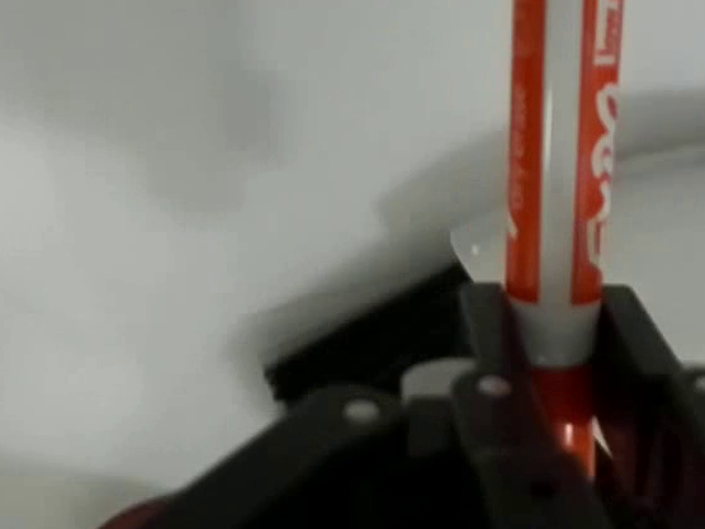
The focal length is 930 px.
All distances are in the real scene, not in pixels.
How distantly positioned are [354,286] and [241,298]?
30 mm

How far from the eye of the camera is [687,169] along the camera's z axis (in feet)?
0.736

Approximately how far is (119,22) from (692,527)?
0.560ft

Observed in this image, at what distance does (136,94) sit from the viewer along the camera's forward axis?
23.0 cm

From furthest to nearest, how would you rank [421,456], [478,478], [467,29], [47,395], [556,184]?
[47,395], [467,29], [556,184], [421,456], [478,478]

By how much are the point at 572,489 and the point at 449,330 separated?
138mm

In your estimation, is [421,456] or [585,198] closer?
[421,456]

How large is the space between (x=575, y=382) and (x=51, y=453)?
167 millimetres

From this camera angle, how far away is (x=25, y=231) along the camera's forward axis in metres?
0.242

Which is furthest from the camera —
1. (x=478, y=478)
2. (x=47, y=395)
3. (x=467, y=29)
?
(x=47, y=395)

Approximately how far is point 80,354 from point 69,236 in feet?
0.112

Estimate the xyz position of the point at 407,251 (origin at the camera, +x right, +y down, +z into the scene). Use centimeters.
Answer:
(1.5, -0.3, 24.6)

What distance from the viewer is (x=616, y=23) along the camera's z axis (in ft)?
0.472

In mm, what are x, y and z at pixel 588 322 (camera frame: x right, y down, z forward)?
(40, 10, 158)

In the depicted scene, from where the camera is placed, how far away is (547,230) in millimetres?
153

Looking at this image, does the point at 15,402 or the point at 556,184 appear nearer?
the point at 556,184

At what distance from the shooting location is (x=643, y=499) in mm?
141

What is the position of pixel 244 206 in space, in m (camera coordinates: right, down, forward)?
(-0.028, -0.015, 0.241)

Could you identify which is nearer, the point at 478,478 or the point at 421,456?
the point at 478,478

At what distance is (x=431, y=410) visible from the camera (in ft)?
0.426

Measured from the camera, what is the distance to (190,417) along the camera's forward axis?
26.4 centimetres

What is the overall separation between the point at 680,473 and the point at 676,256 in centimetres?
10.8

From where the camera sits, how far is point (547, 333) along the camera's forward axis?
158 mm
